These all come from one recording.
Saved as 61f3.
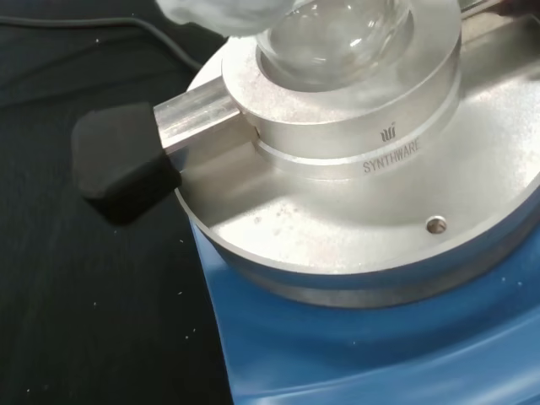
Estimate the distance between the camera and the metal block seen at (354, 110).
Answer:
14.8 cm
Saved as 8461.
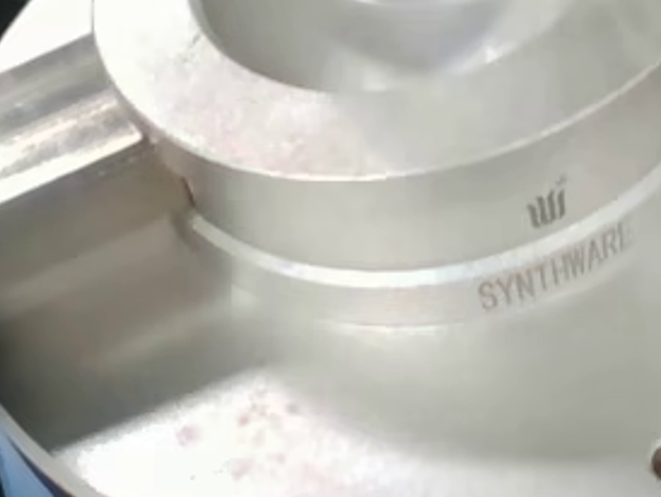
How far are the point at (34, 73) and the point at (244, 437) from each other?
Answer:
5.4 cm
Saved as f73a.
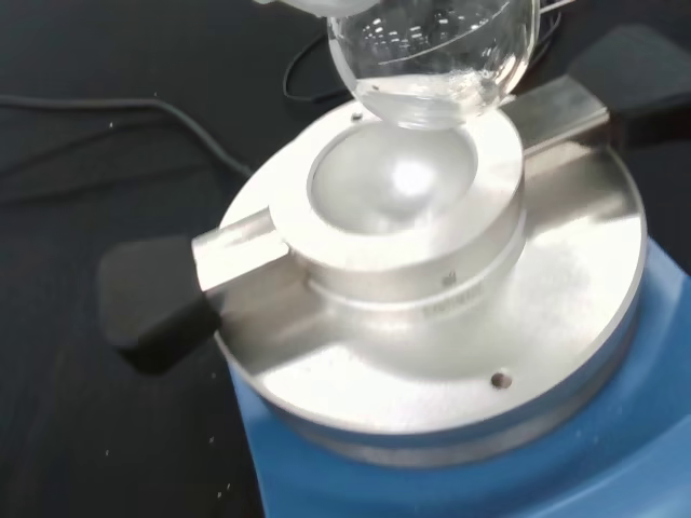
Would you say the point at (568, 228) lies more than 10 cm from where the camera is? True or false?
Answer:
true
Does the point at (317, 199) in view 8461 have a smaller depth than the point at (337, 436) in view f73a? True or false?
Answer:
true
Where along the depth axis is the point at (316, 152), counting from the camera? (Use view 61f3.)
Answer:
16.0 cm
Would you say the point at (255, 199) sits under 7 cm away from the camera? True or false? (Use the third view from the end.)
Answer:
false
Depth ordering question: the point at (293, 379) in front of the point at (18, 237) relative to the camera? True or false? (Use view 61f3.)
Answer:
true
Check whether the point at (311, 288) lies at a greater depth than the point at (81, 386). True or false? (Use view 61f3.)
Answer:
false
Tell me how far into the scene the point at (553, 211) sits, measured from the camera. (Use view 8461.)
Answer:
16.5 cm
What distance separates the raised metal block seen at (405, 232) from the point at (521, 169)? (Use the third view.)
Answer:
3.7 cm
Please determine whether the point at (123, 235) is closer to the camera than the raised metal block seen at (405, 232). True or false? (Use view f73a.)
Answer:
false
